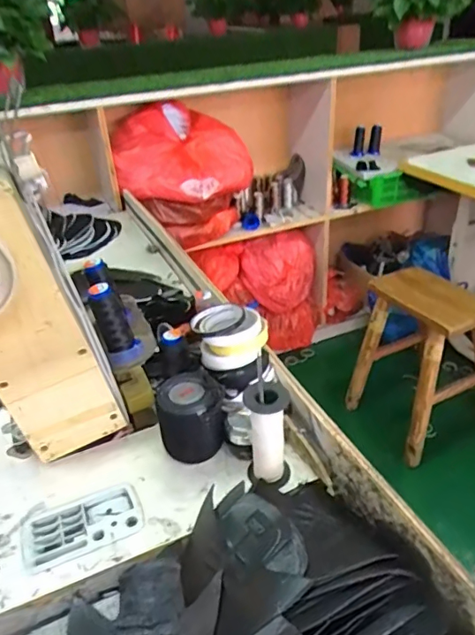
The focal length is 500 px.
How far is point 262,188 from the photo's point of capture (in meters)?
2.375

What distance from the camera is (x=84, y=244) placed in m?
1.521

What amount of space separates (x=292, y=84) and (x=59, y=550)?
6.664 ft

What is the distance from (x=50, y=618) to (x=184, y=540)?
6.92 inches

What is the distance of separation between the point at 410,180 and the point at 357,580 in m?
2.106

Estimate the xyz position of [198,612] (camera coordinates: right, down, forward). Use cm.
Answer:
(-4.2, 31.7, 54.1)

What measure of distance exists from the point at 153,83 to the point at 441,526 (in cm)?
172.8

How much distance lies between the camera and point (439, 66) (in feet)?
7.791

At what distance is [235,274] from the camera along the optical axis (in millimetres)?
2217

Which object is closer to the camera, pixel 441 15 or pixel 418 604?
pixel 418 604

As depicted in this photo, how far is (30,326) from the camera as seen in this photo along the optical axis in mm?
599

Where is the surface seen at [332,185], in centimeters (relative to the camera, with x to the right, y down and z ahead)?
(44.7, -62.2, 236.6)

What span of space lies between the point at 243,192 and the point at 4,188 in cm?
167.0

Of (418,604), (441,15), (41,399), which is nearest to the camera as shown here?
(418,604)

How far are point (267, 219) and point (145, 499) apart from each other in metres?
1.665

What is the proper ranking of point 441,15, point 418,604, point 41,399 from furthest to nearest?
point 441,15 > point 41,399 > point 418,604

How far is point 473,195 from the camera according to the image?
205.9 cm

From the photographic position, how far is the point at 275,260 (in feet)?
7.761

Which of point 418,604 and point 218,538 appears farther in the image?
point 218,538

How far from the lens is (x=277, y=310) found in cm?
233.1

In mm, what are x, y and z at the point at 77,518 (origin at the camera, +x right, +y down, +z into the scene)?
(-216, 271, 679)

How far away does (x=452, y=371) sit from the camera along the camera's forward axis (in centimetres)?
234.9

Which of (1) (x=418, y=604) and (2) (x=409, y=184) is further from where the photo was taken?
(2) (x=409, y=184)
